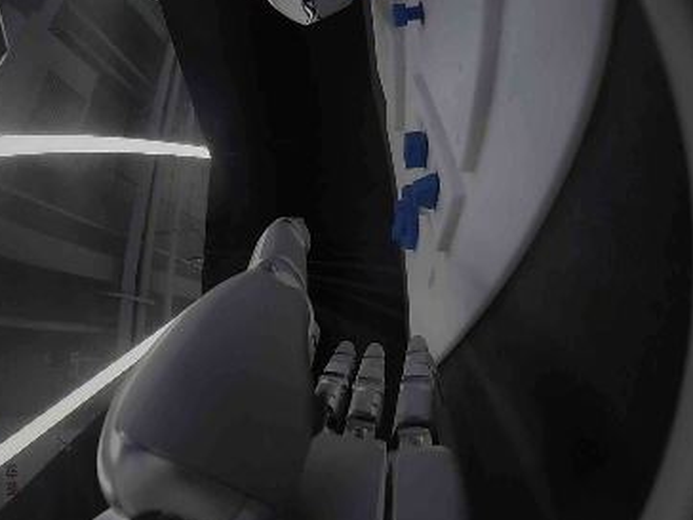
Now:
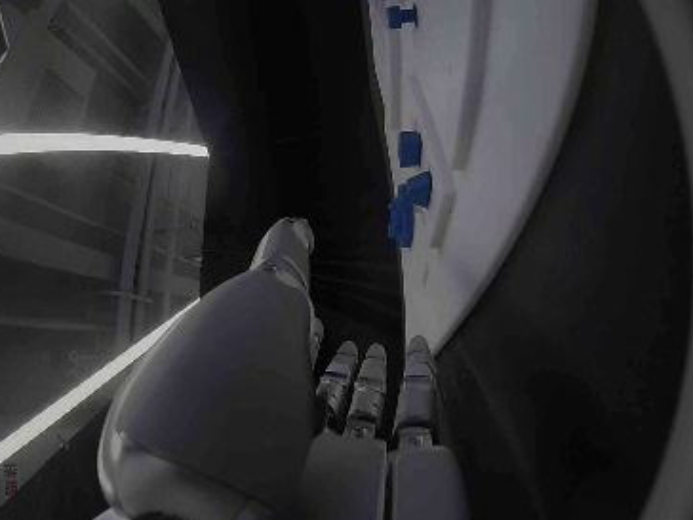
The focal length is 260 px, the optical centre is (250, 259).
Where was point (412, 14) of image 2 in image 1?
[418, 11]
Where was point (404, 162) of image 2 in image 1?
[409, 164]
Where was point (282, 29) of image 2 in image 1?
[284, 30]
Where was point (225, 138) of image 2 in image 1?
[226, 139]
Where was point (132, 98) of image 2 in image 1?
[133, 99]
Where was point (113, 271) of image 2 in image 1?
[114, 272]
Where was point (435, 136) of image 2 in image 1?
[442, 136]
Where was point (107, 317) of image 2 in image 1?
[109, 318]
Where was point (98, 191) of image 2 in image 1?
[99, 192]
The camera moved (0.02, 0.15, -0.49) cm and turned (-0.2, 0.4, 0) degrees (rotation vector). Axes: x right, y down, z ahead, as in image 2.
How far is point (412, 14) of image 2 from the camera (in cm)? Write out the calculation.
Match in image 1: (418, 11)
Lens distortion: too large to triangulate
Depth by eye ~ 11.0 cm
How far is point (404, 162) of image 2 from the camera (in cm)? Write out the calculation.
Match in image 1: (409, 164)
Lens distortion: too large to triangulate
Depth by eye ~ 16.1 cm
